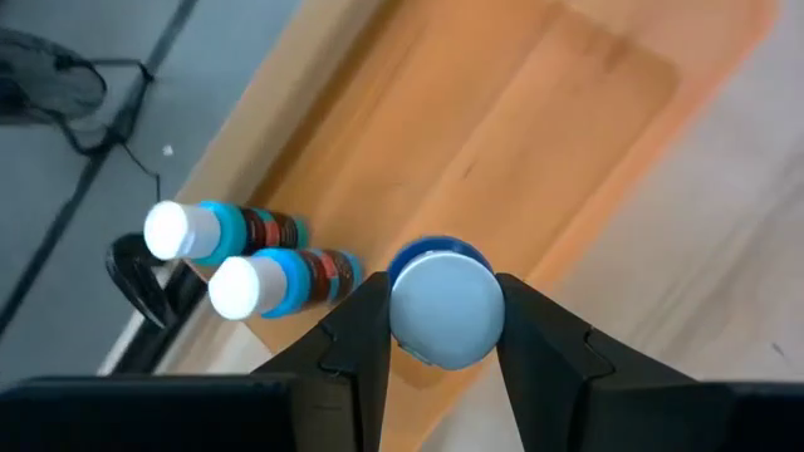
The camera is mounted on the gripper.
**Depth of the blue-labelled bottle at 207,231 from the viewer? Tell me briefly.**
Seen from the camera, the blue-labelled bottle at 207,231 lies at a depth of 192 mm.

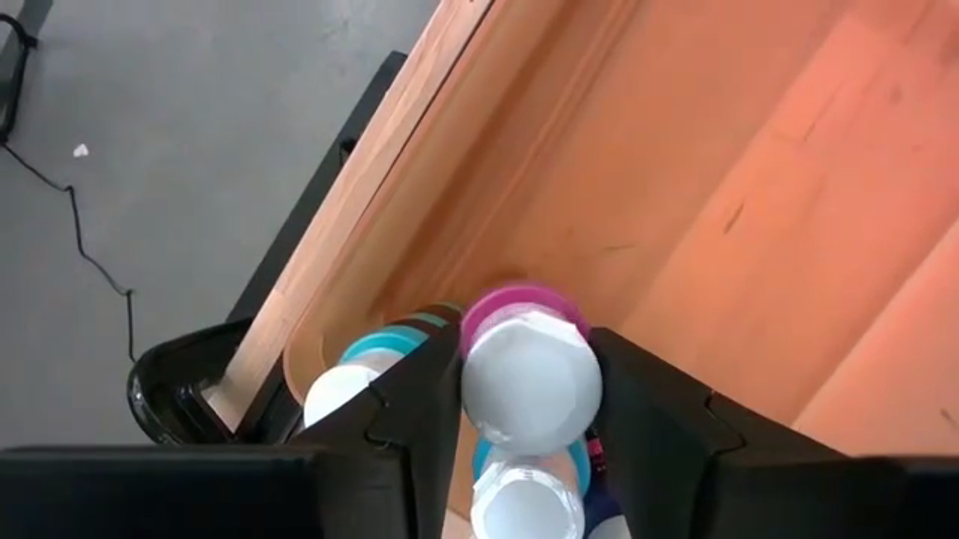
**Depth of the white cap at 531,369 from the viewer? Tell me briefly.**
Seen from the camera, the white cap at 531,369 lies at a depth of 90 mm.

